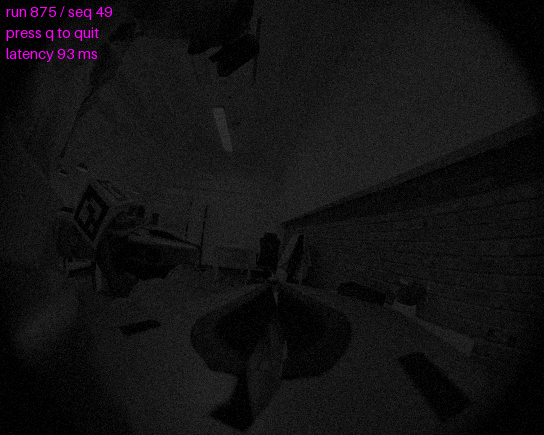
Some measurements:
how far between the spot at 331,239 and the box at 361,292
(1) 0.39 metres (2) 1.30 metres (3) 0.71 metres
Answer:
(3) 0.71 metres
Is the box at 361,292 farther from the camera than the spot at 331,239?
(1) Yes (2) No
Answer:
(2) No
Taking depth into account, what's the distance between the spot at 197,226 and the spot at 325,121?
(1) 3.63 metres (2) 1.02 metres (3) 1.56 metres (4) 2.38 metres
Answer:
(1) 3.63 metres
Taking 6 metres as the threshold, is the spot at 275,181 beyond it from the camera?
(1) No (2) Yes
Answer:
(1) No
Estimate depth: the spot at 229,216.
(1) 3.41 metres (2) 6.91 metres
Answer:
(1) 3.41 metres
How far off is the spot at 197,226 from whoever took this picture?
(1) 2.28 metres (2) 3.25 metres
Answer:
(2) 3.25 metres
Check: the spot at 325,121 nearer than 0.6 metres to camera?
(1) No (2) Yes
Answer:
(1) No
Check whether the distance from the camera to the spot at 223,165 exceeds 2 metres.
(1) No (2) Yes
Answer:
(2) Yes
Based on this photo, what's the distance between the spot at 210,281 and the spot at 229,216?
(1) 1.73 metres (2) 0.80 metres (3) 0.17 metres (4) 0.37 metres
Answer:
(1) 1.73 metres
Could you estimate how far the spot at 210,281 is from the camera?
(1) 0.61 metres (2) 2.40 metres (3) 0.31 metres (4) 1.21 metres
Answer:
(2) 2.40 metres
